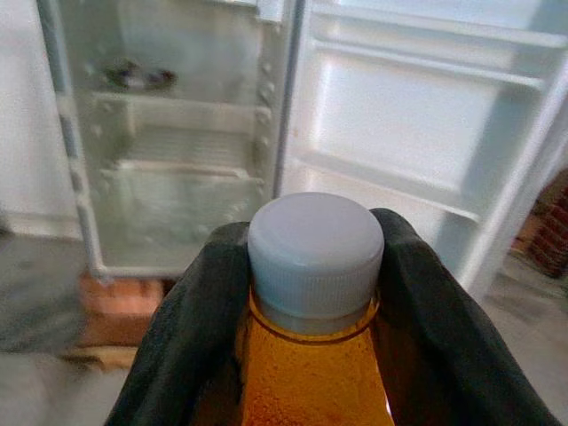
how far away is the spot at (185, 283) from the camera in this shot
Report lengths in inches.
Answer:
The spot at (185, 283) is at a depth of 2.8 inches.
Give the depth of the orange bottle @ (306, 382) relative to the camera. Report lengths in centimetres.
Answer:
Along the camera's viewing axis, the orange bottle @ (306, 382) is 7.8 centimetres out.
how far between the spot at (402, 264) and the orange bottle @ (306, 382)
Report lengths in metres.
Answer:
Going straight from the spot at (402, 264) to the orange bottle @ (306, 382) covers 0.034 metres.
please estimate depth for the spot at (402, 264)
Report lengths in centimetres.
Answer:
From the lens, the spot at (402, 264) is about 6.9 centimetres away.
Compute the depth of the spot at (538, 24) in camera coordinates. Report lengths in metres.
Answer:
From where the picture was taken, the spot at (538, 24) is about 0.460 metres away.
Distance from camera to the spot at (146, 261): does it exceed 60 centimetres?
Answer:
yes
